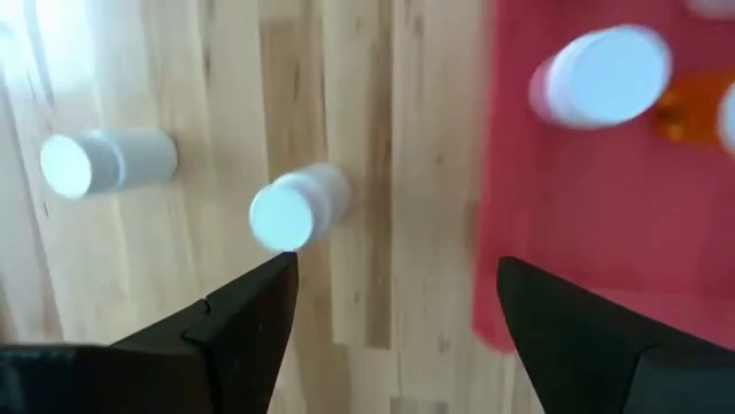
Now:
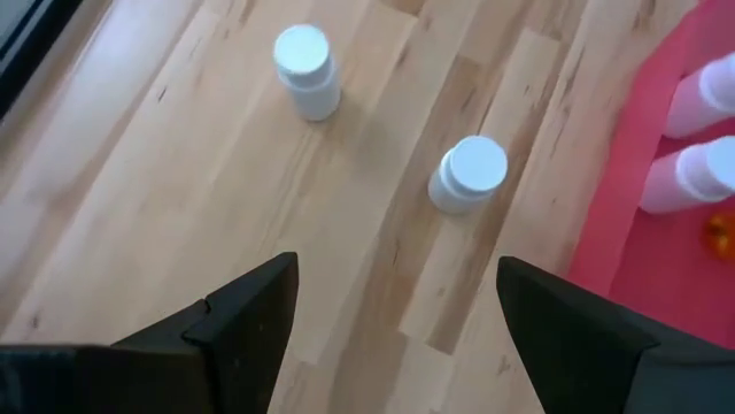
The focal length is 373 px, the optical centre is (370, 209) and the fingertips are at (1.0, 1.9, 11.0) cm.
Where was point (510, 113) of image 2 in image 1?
[350, 74]
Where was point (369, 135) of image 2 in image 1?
[219, 166]
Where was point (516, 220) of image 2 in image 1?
[402, 197]
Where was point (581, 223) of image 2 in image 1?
[480, 172]
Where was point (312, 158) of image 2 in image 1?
[187, 214]
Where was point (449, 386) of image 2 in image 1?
[399, 374]
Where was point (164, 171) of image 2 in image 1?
[92, 275]
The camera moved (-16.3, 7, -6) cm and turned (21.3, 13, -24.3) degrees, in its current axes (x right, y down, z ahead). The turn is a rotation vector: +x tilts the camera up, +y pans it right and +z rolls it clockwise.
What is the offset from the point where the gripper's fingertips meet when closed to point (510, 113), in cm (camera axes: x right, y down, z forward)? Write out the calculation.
Same point in image 1: (350, 74)
Lens distortion: small
With the camera's turn undone = (350, 74) rotated by (-21.3, -13, 24.3) degrees = (296, 199)
Disparity in x = 296 - 510 = -214 px
Pixels from centre = 296 - 370 = -74 px
Depth = (focal length * move right - pixels from centre * move ahead) / disparity = (373 * (-16.3) - (-74) * (-6)) / (-214) = (-6079.9 - 444) / (-214) = -6523.9 / (-214) = 30.5 cm
Right of the camera = (x - centre x) * depth / focal length = (510 - 370) * 30.5 / 373 = 11.4 cm
Down from the camera = (y - centre y) * depth / focal length = (113 - 209) * 30.5 / 373 = -7.8 cm
From the fingertips = (right, down, depth) - fingertips = (11.4, -7.8, 30.5) - (1.0, 1.9, 11.0) = (10.4, -9.7, 19.5) cm
If I closed now, would that point be between the fingertips? no
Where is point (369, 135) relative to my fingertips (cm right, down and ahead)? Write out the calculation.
Same point in image 1: (219, 166)
Lens distortion: small
With the camera's turn undone = (219, 166) rotated by (-21.3, -13, 24.3) degrees = (118, 220)
Disparity in x = 118 - 369 = -251 px
Pixels from centre = 118 - 370 = -252 px
Depth = (focal length * move right - pixels from centre * move ahead) / disparity = (373 * (-16.3) - (-252) * (-6)) / (-251) = (-6079.9 - 1512) / (-251) = -7591.9 / (-251) = 30.2 cm
Right of the camera = (x - centre x) * depth / focal length = (369 - 370) * 30.2 / 373 = -0.1 cm
Down from the camera = (y - centre y) * depth / focal length = (135 - 209) * 30.2 / 373 = -6.0 cm
From the fingertips = (right, down, depth) - fingertips = (-0.1, -6.0, 30.2) - (1.0, 1.9, 11.0) = (-1.1, -7.9, 19.2) cm
If I closed now, would that point be between the fingertips? no
